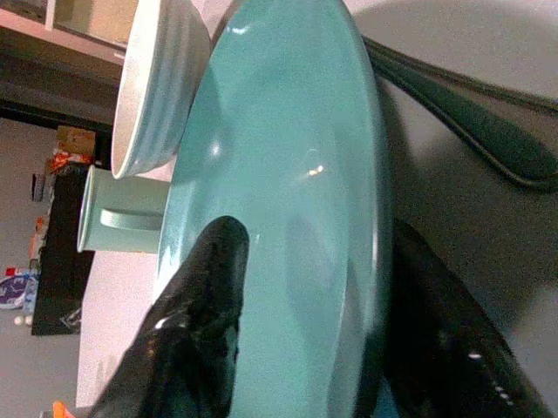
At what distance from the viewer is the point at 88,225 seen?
29.1 cm

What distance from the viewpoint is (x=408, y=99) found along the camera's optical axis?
108 mm

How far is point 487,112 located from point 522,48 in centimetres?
1.6

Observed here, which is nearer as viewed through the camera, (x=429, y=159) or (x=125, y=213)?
(x=429, y=159)

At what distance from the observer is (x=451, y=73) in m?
0.098

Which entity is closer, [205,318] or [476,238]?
[205,318]

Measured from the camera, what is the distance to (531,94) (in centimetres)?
8.0

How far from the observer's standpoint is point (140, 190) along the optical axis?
322mm

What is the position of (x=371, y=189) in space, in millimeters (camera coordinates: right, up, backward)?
(17, 3, -65)

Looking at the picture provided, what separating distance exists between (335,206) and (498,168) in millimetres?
49

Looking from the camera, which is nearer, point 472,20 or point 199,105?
point 472,20

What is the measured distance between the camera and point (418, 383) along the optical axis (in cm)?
6.5

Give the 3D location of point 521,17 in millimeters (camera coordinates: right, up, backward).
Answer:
(59, 45, -85)

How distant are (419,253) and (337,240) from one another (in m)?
0.043

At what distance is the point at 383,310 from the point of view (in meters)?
0.061

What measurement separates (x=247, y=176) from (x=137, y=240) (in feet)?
0.570

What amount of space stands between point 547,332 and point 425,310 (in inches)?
1.24

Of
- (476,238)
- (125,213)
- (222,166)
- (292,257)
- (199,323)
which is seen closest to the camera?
(199,323)

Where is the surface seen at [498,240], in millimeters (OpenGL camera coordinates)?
(52, -9, -83)

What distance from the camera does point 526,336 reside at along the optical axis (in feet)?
0.250

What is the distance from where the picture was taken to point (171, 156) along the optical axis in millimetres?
252

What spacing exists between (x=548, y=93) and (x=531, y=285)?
42mm

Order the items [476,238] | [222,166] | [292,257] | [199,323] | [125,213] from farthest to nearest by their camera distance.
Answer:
[125,213] > [222,166] > [292,257] > [476,238] > [199,323]
